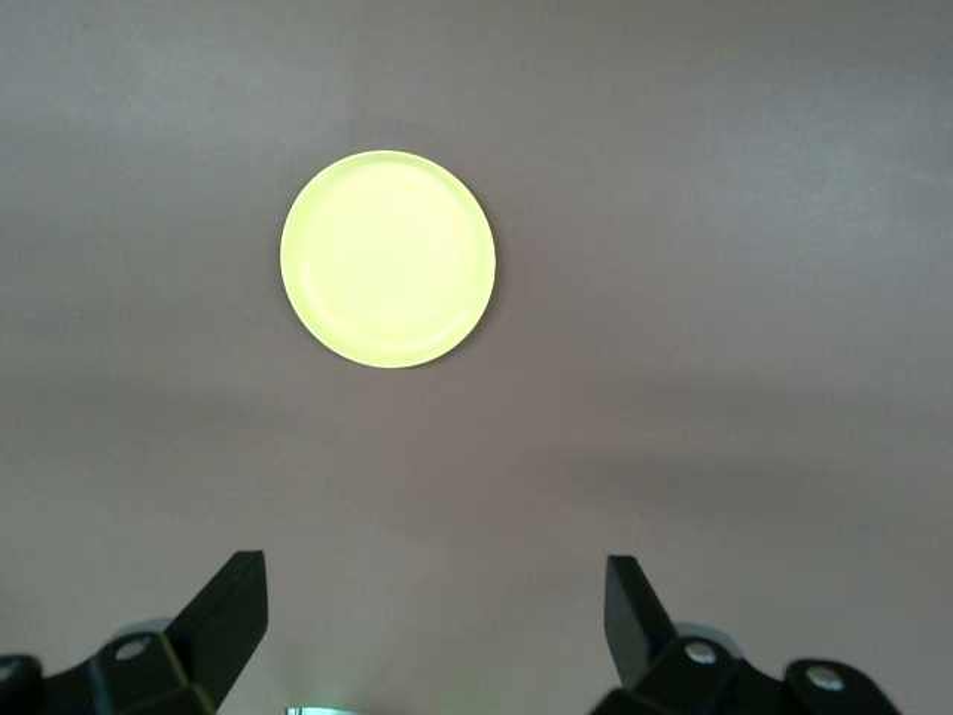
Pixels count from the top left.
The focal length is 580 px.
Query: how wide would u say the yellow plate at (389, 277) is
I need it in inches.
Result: 7.4 inches
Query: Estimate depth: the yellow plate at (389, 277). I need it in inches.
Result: 20.2 inches
